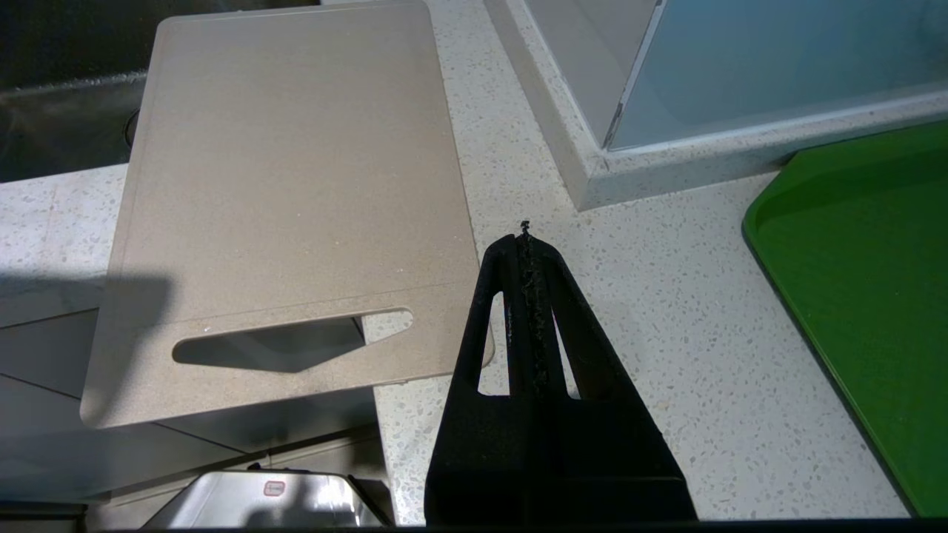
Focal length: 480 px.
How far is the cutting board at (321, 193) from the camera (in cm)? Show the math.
True span ~ 24.9 cm
Endpoints: (117, 226), (459, 172)
Span in the image = sqrt((459 - 117)**2 + (226 - 172)**2) = 346 px
Depth = focal length * true span / span in the image = 480 * 24.9 / 346 = 34.5 cm
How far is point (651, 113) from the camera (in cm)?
30.2
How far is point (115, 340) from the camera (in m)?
0.300
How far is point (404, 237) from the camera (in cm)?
33.5
